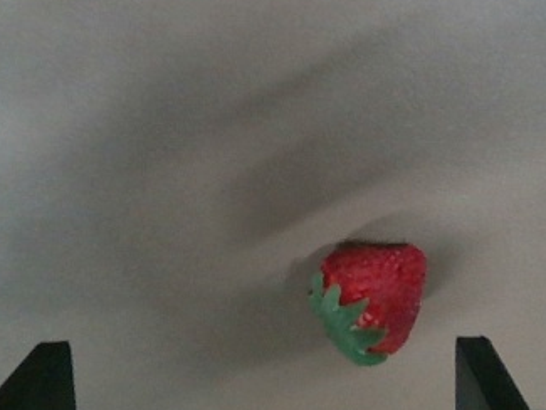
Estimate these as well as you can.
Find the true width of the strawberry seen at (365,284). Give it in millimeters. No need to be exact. approximately 30 mm
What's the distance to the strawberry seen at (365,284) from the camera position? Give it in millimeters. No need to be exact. approximately 176 mm
